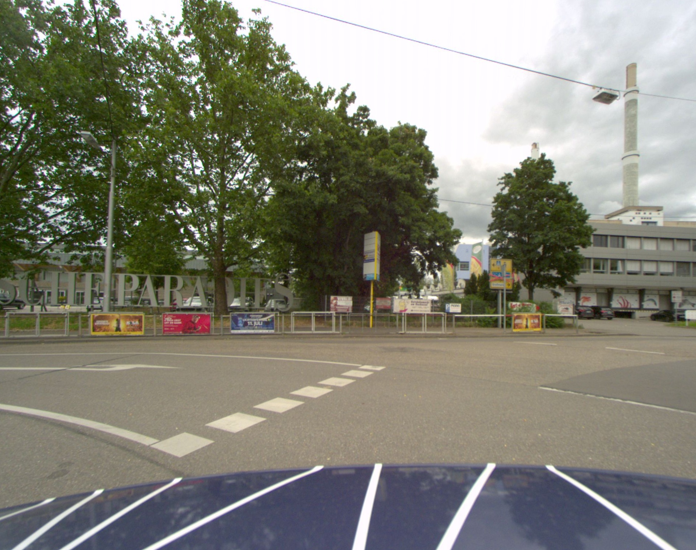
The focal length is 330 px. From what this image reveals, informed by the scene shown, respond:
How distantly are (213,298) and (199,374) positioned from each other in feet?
59.8

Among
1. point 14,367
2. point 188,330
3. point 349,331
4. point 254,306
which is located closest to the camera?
point 14,367

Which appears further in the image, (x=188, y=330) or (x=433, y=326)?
(x=433, y=326)

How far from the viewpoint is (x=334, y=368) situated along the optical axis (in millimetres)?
7769

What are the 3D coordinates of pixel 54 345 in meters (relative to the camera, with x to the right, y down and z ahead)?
(-10.85, 2.67, 13.47)

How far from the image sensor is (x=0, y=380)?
699 cm

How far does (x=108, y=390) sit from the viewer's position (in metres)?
6.15

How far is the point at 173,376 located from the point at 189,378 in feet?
1.36

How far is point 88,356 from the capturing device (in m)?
9.85

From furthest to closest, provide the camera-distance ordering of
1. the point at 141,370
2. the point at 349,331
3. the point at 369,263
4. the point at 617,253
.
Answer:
the point at 617,253
the point at 369,263
the point at 349,331
the point at 141,370

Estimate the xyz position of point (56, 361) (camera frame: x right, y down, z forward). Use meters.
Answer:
(-7.36, 2.23, 9.14)

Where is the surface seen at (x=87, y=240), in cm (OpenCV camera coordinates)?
(-1775, -227, 2515)

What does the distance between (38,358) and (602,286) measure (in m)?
53.7

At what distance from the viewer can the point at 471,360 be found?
8759 mm

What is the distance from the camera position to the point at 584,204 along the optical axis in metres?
19.7

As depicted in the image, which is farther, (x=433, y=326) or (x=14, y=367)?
(x=433, y=326)

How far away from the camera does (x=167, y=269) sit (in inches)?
1510

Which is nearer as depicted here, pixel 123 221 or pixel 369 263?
pixel 369 263

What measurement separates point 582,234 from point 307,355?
1958 centimetres

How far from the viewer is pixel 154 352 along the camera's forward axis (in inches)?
412

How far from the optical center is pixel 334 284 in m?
19.8

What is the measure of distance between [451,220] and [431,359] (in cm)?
1414

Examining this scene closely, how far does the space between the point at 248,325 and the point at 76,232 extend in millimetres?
18422
